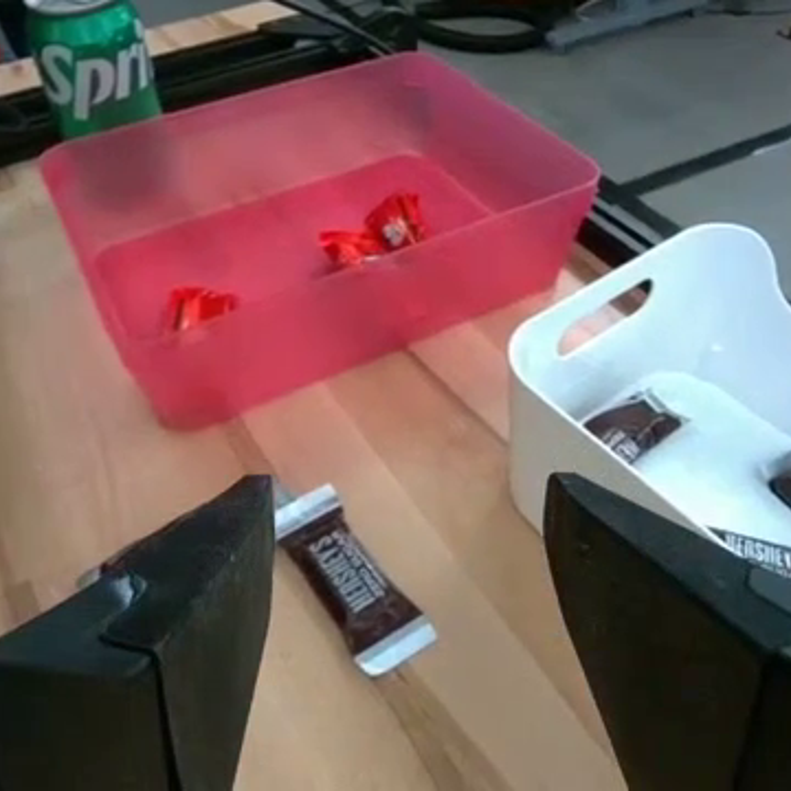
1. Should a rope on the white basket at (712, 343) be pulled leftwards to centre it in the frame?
yes
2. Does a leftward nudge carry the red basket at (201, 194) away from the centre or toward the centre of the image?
away from the centre
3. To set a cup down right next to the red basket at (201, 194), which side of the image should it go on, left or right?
left
